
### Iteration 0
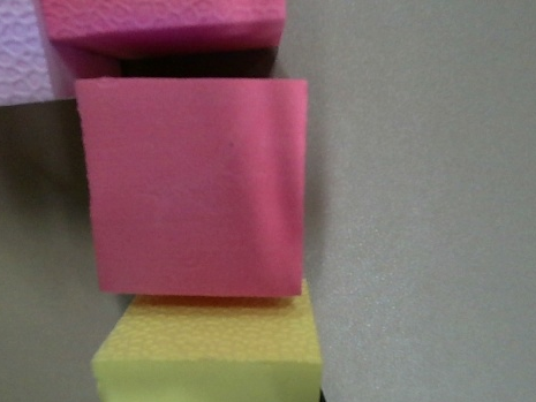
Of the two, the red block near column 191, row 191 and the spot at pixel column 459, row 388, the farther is the spot at pixel column 459, row 388.
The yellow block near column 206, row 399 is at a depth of 114 mm.
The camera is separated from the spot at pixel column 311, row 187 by 180 mm.

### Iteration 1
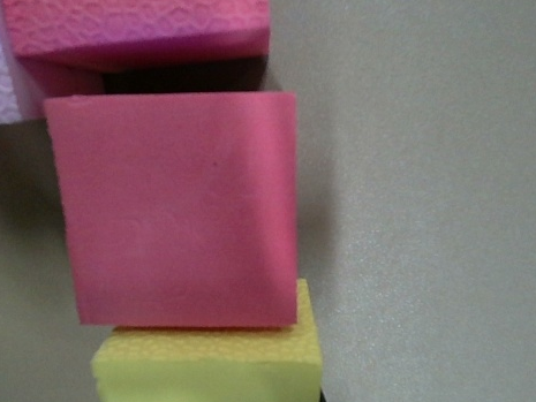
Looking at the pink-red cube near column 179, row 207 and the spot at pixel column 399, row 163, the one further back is the spot at pixel column 399, row 163.
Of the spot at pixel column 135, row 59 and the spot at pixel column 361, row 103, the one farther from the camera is the spot at pixel column 361, row 103.
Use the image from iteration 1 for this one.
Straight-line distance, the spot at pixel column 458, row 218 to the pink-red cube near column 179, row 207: 113 mm.
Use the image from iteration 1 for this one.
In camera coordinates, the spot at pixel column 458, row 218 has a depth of 171 mm.
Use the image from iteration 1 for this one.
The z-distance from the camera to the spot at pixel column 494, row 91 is 161 mm.
